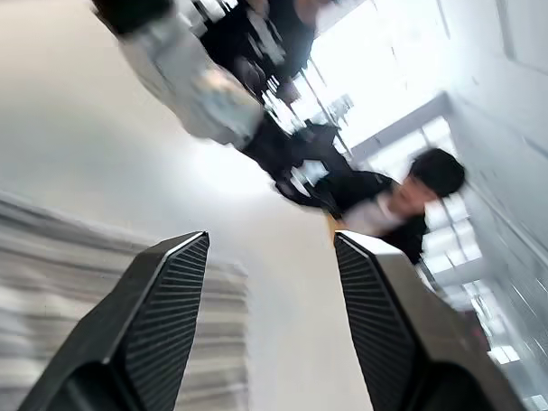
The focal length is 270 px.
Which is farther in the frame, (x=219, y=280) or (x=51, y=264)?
(x=219, y=280)

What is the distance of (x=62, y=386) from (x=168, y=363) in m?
0.027

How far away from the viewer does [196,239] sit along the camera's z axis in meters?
0.090

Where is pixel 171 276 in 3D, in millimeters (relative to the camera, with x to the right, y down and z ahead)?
(-27, 19, 70)

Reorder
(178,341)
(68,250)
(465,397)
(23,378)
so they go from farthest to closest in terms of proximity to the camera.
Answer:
(68,250) → (23,378) → (178,341) → (465,397)

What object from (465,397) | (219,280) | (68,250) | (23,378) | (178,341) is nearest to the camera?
(465,397)

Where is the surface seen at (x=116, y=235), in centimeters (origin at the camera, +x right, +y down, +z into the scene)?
(-13.0, 2.5, 22.5)

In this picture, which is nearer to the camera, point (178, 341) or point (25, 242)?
point (178, 341)

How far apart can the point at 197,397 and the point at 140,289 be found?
19.8cm

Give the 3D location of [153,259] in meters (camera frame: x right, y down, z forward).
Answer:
(-0.031, 0.014, 0.070)

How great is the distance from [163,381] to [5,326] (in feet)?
0.460

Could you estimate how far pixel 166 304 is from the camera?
0.067 meters

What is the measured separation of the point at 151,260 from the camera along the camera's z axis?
69 mm

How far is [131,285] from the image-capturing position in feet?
0.203

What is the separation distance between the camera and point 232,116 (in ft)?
0.932

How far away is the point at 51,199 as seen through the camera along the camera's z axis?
0.199 metres

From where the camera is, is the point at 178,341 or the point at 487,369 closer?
the point at 487,369

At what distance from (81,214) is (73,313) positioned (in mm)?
77

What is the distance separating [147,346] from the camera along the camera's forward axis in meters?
0.059

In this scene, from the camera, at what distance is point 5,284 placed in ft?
0.496

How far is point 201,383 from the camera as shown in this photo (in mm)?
216

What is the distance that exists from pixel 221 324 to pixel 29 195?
0.614ft
